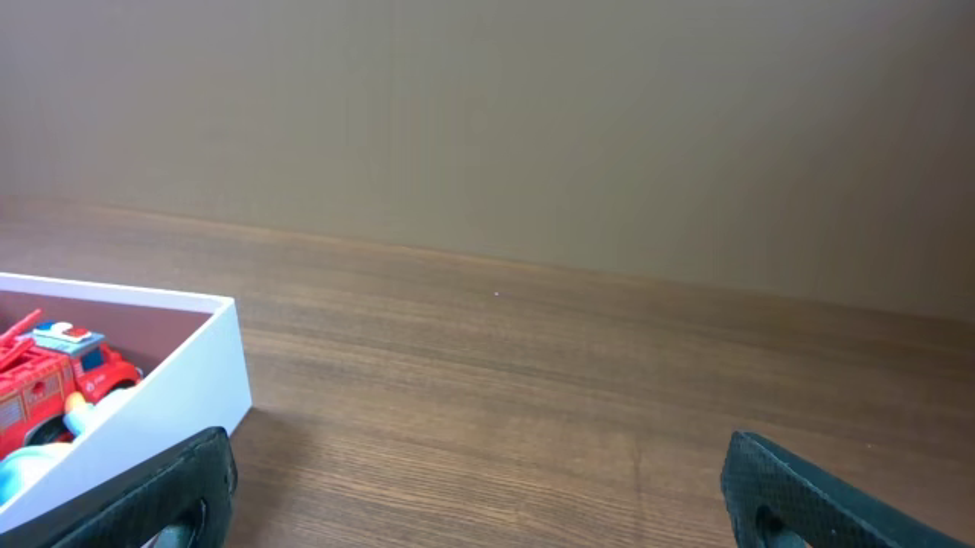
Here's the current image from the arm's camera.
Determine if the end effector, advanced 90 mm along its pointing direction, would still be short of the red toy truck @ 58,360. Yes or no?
yes
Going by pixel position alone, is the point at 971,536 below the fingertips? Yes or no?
yes
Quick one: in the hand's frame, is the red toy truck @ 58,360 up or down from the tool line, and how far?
95 mm down
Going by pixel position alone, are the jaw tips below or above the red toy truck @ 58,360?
below
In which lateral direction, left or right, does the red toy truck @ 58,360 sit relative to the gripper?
left
